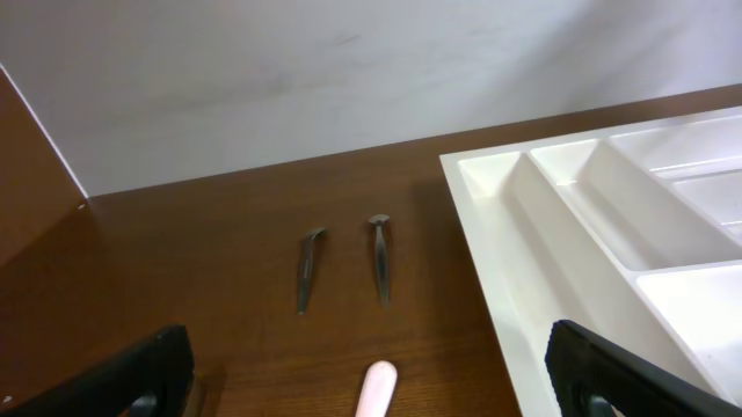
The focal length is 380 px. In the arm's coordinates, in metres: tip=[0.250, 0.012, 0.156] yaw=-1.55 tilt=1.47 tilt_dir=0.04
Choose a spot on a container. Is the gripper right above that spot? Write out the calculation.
Container: pixel (603, 220)
Going straight down, the gripper lands: below the image
Gap right in the image: about 0.199 m
Gap up in the image: about 0.241 m
Image right, in the arm's axes = (cos(yaw), sin(yaw)) = (cos(-1.55), sin(-1.55)) = (0.021, -1.000)
Image up, in the arm's axes = (-sin(yaw), cos(yaw)) = (1.000, 0.021)
Move = gap right * image right + gap up * image up = 0.199 * (0.021, -1.000) + 0.241 * (1.000, 0.021) = (0.245, -0.194) m
New position = tip + move = (0.250, 0.012) + (0.245, -0.194) = (0.495, -0.182) m
Length of the move = sqrt(0.245^2 + (-0.194)^2) = 0.313 m
Lined up (within 0.02 m)? 0.313 >= 0.02, so no
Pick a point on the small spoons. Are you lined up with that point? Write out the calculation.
Small spoons: pixel (308, 269)
Going straight down, the gripper lands: below the image
Gap right in the image: about -0.094 m
Gap up in the image: about 0.229 m
Image right, in the arm's axes = (cos(yaw), sin(yaw)) = (cos(-1.55), sin(-1.55)) = (0.021, -1.000)
Image up, in the arm's axes = (-sin(yaw), cos(yaw)) = (1.000, 0.021)
Move = gap right * image right + gap up * image up = -0.094 * (0.021, -1.000) + 0.229 * (1.000, 0.021) = (0.227, 0.099) m
New position = tip + move = (0.250, 0.012) + (0.227, 0.099) = (0.477, 0.111) m
Length of the move = sqrt(0.227^2 + 0.099^2) = 0.248 m
Lined up (within 0.02 m)? 0.248 >= 0.02, so no
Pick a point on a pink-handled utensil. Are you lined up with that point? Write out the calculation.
Pink-handled utensil: pixel (377, 388)
Going straight down, the gripper lands: below the image
Gap right in the image: about -0.024 m
Gap up in the image: about 0.089 m
Image right, in the arm's axes = (cos(yaw), sin(yaw)) = (cos(-1.55), sin(-1.55)) = (0.021, -1.000)
Image up, in the arm's axes = (-sin(yaw), cos(yaw)) = (1.000, 0.021)
Move = gap right * image right + gap up * image up = -0.024 * (0.021, -1.000) + 0.089 * (1.000, 0.021) = (0.088, 0.026) m
New position = tip + move = (0.250, 0.012) + (0.088, 0.026) = (0.338, 0.038) m
Length of the move = sqrt(0.088^2 + 0.026^2) = 0.092 m
Lined up (within 0.02 m)? 0.092 >= 0.02, so no
